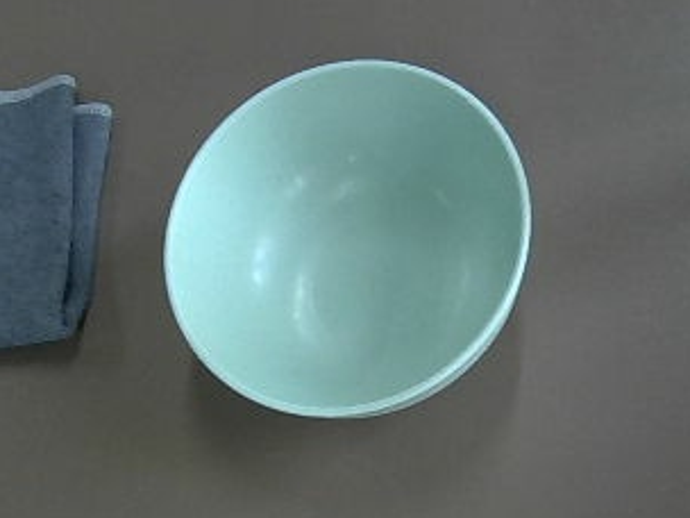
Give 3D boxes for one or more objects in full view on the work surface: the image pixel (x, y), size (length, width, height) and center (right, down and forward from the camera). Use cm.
1. mint green bowl: [352, 237]; [12.9, 12.5, 5.4]; [0.5, 0.0, 40.1] cm

